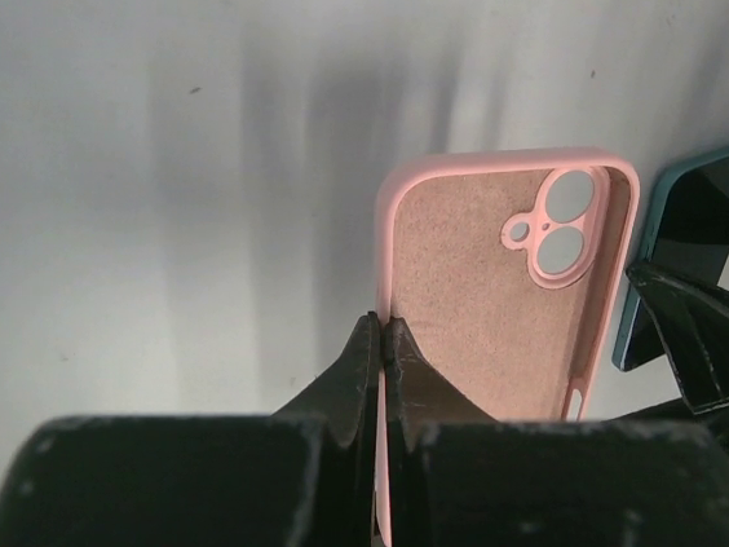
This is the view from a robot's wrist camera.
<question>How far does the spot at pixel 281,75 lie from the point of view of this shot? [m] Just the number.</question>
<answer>0.153</answer>
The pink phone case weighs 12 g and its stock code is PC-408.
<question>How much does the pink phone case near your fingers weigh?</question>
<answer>The pink phone case weighs 12 g.</answer>
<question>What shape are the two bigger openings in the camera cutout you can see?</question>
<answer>They are round.</answer>
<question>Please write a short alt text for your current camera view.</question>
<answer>Black gripper fingers at the side of a pink phone case against a pale grey surface.</answer>
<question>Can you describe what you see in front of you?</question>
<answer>My black gripper fingers are at the edge of a pink phone case, whose brownish-pink inner lining faces me. The background is a pale grey surface with soft shadows and a few small dark specks. On the right there is part of a dark, glossy object with a teal edge, with a black pointed part in front of it.</answer>
